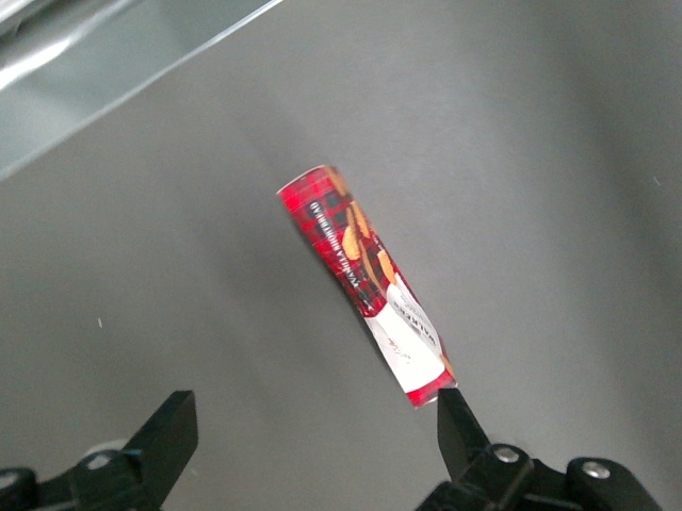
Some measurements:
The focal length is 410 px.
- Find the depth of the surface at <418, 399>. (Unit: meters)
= 0.342
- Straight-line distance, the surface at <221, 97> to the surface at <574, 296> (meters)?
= 0.414
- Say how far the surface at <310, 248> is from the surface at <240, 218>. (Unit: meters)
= 0.080
